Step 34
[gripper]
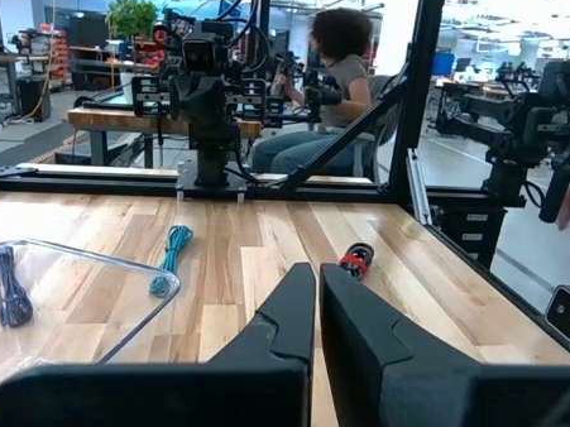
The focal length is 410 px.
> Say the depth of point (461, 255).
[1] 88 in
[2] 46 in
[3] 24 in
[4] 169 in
[3] 24 in
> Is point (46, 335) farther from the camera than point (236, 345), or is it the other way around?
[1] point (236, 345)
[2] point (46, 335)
[2] point (46, 335)
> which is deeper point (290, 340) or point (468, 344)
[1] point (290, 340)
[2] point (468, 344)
[2] point (468, 344)
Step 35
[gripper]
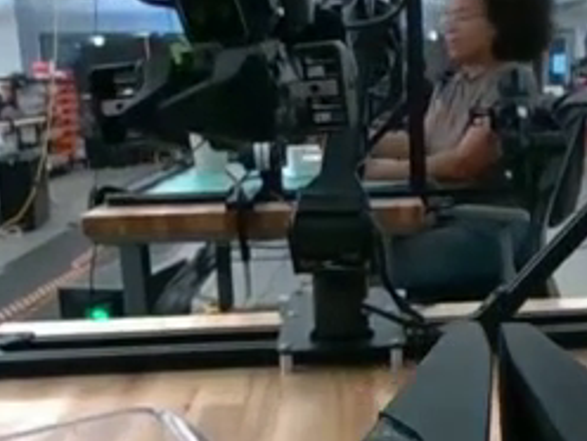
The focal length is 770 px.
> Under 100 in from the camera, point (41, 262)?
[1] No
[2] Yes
[1] No
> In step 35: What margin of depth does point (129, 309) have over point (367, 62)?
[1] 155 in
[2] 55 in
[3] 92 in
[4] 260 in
[2] 55 in
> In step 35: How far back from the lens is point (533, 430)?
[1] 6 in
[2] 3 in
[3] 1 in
[2] 3 in
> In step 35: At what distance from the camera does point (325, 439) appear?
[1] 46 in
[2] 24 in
[2] 24 in
